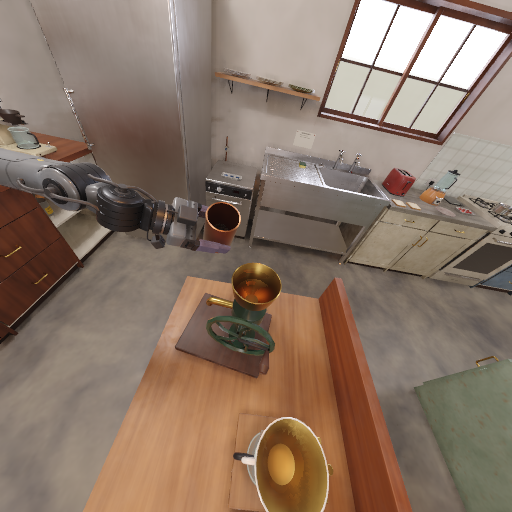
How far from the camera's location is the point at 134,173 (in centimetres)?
152.8

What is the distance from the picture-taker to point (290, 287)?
6.429 ft

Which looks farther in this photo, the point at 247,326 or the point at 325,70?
the point at 325,70

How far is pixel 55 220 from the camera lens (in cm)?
143.6

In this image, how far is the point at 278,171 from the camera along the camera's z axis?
174.9 centimetres

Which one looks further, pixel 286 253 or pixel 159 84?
pixel 286 253

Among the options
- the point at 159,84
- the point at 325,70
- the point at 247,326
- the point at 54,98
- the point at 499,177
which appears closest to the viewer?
the point at 247,326

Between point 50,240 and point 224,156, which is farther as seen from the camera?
point 224,156

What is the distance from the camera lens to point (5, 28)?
1.367 meters

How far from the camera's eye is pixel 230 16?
1435mm

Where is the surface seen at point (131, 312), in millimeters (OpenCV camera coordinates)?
(-999, 454, 1508)

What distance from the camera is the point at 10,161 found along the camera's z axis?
0.304 m

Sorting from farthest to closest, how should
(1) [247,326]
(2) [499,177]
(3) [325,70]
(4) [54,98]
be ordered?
(2) [499,177]
(4) [54,98]
(3) [325,70]
(1) [247,326]

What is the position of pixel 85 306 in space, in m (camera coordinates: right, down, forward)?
(-1.343, 0.398, 1.479)

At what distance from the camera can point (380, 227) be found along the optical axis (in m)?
1.922

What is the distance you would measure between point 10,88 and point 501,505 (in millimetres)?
4064

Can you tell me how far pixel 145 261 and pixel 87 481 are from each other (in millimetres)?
1445

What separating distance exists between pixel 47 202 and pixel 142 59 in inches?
48.36

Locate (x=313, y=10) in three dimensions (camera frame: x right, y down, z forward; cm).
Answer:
(42.3, -180.7, 138.2)

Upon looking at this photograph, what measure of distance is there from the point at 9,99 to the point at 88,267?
1.396m

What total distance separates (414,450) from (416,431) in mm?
117

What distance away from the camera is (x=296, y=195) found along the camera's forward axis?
5.698 ft

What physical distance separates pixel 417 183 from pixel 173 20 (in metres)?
2.604
